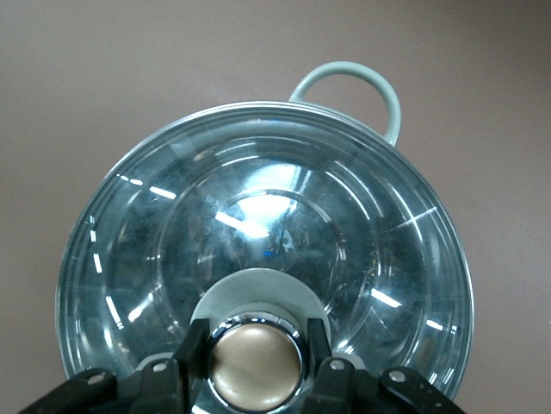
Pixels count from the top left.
- The metal knob seen at (256,366) — depth (inches)? Roughly is fine.
- 5 in
- Pick the nearer of pixel (306,41) and pixel (251,292).
- Pixel (251,292)
- So how far away from us is pixel (522,79) in this picture (inches)? Roughly is fine.
- 13 in
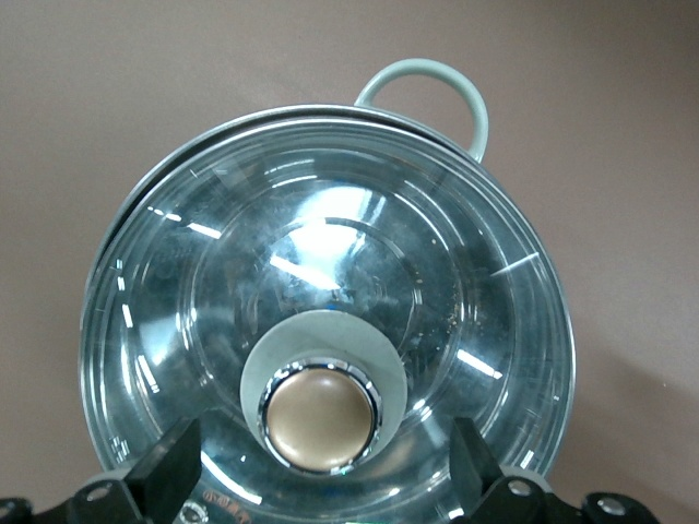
- Pixel (27,66) — depth (inches)? Roughly is fine.
- 12 in
- Pick the nearer of pixel (251,368) and pixel (34,460).
- Pixel (251,368)
- So how far away from us is the metal knob seen at (318,419) in this picture (inches)? Roughly is fine.
- 6 in
